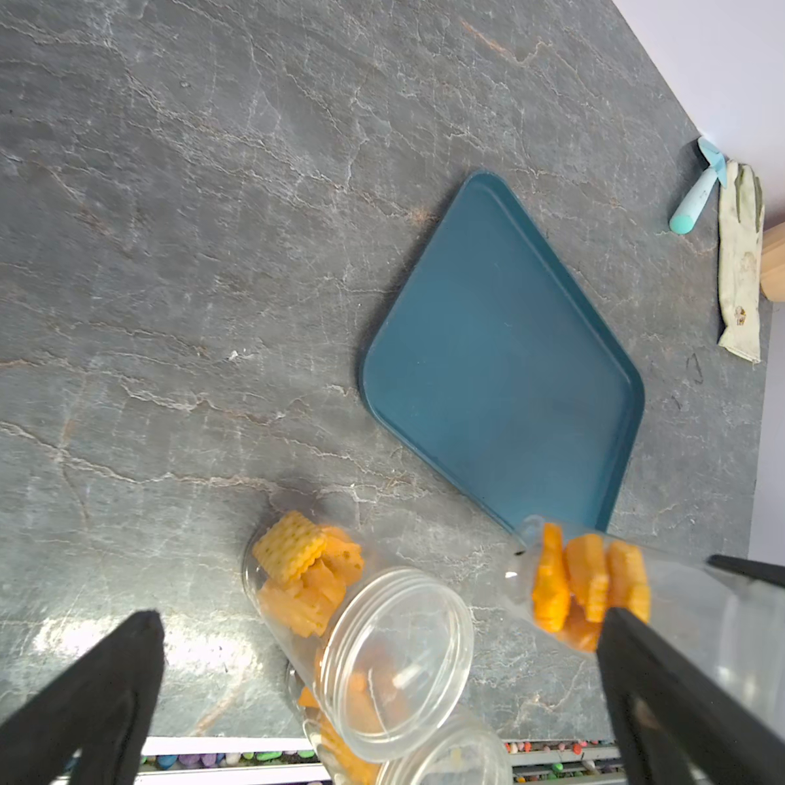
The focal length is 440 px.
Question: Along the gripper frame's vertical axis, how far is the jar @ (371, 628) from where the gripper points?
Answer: Down: 5.5 cm.

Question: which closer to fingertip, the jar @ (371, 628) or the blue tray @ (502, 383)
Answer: The jar.

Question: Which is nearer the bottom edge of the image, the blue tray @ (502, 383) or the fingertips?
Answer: The fingertips.

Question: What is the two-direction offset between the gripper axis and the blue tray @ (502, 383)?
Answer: Right: 11.0 cm, then down: 7.4 cm.

